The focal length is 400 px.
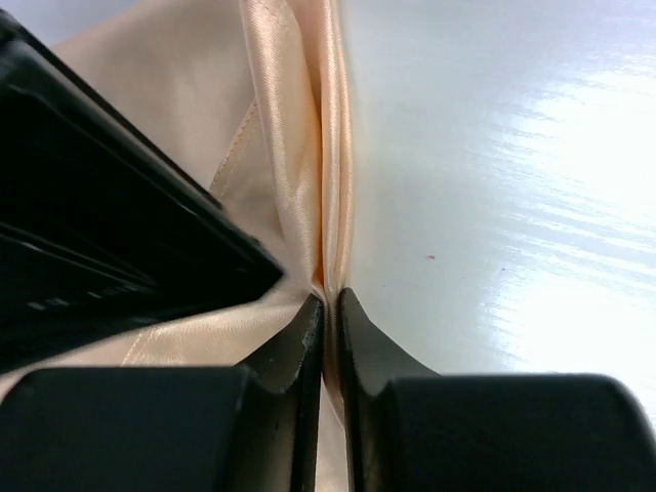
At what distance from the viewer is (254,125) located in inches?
6.29

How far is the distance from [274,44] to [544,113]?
0.095 m

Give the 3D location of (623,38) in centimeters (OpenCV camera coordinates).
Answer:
(8.7, -6.3, 12.0)

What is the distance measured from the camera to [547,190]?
0.132m

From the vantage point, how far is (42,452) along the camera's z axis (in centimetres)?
3.0

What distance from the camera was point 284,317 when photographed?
0.163 m

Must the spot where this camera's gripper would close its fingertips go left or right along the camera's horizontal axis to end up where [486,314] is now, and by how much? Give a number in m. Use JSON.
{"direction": "right", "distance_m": 0.057}

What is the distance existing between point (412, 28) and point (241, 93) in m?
0.070

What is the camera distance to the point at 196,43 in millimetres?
163

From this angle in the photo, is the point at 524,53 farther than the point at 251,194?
No

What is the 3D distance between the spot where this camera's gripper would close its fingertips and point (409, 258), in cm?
3.3

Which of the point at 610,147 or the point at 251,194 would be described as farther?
the point at 251,194

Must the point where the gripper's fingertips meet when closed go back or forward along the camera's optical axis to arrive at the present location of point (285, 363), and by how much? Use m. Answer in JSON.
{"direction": "back", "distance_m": 0.065}

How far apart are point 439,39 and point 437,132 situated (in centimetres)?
3.1

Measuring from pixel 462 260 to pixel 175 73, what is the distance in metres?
0.140

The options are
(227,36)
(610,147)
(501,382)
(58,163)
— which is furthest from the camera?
(227,36)

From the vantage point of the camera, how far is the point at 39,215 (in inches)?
2.90

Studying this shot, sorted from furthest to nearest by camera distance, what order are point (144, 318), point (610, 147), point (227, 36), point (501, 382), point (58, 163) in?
1. point (227, 36)
2. point (610, 147)
3. point (144, 318)
4. point (58, 163)
5. point (501, 382)

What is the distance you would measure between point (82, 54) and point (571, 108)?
0.199 m

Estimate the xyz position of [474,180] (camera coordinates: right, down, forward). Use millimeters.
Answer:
(49, -23, 139)

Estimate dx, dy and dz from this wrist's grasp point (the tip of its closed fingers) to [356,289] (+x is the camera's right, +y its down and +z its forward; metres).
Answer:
(0.010, -0.002, 0.009)

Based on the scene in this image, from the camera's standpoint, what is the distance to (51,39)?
184 millimetres

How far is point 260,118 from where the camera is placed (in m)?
0.148

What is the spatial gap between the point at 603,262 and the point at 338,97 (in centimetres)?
10.7

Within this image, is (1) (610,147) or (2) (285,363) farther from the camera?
(1) (610,147)

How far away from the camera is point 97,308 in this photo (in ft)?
0.288

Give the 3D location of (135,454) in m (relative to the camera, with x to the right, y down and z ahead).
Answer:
(-0.015, 0.016, 0.030)
